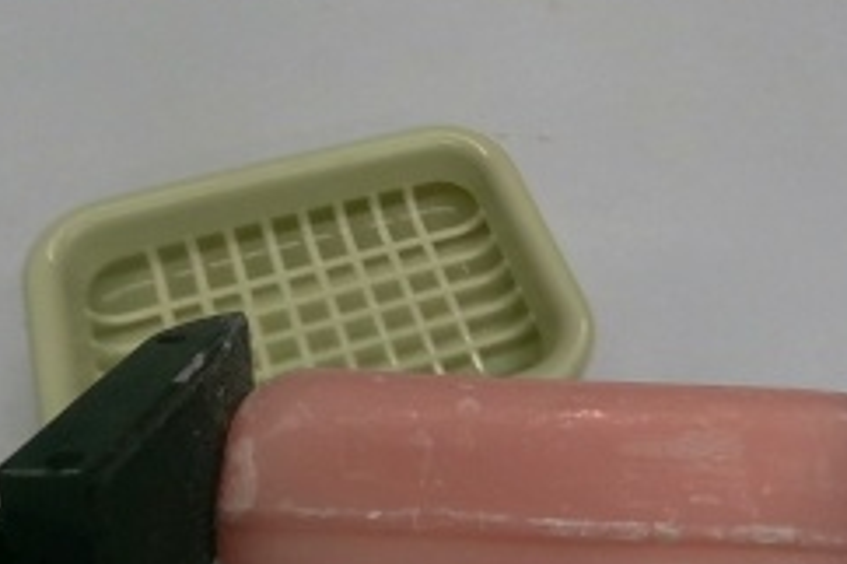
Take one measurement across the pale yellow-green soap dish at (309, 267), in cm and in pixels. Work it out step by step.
True size ≈ 12.1 cm
Opposite edges: (33, 290), (557, 249)
Size in pixels = √((557 - 33)² + (290 - 249)²) = 526 px
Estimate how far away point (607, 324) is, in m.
0.216
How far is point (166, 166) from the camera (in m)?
0.232
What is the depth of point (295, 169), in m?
0.195
